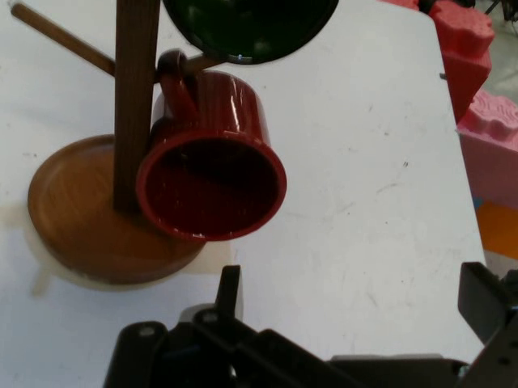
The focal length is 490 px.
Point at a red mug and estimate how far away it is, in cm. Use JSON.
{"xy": [211, 178], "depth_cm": 39.7}
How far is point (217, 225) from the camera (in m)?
0.36
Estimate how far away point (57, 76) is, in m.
0.51
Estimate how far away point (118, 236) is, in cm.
36.4
